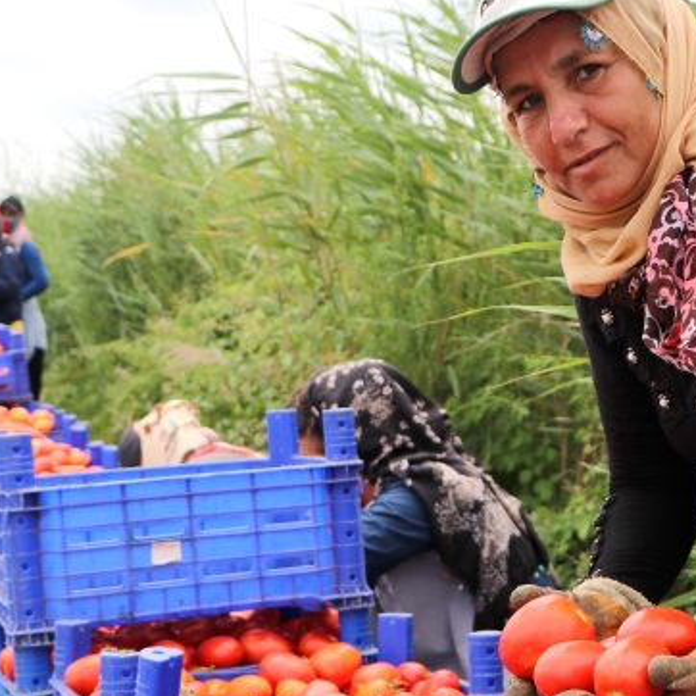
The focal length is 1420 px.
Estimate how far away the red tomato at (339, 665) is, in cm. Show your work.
Endpoints: (310, 656), (351, 683)
Physical size: about 10.8 cm
Size in pixels = sqrt((351 - 310)^2 + (683 - 656)^2) = 49 px
Depth = focal length * physical size / size in pixels = 1420 * 10.8 / 49 = 313.0 cm
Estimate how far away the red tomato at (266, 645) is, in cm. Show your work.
Endpoints: (244, 656), (292, 643)
Physical size: about 11.5 cm
Size in pixels = sqrt((292 - 244)^2 + (656 - 643)^2) = 50 px
Depth = focal length * physical size / size in pixels = 1420 * 11.5 / 50 = 326.6 cm
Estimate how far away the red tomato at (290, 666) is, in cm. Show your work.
Endpoints: (258, 670), (313, 666)
Physical size: about 12.1 cm
Size in pixels = sqrt((313 - 258)^2 + (670 - 666)^2) = 55 px
Depth = focal length * physical size / size in pixels = 1420 * 12.1 / 55 = 312.4 cm
